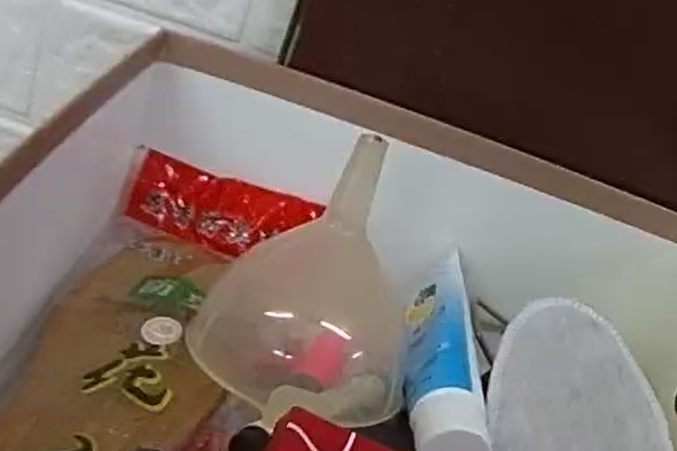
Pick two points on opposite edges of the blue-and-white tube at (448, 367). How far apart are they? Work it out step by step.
Actual span ≈ 3.1 cm
Opposite edges: (403, 374), (479, 363)
Span in pixels = √((479 - 403)² + (374 - 363)²) = 77 px
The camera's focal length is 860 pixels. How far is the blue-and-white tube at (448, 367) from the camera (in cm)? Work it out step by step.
Distance from the camera = focal length · actual span / span in pixels = 860 · 3.1 / 77 = 34.6 cm
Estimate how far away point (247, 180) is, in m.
0.404
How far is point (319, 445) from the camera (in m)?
0.250
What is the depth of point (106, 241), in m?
0.377
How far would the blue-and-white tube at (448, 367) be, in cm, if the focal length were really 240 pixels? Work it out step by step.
Distance from the camera = focal length · actual span / span in pixels = 240 · 3.1 / 77 = 9.7 cm
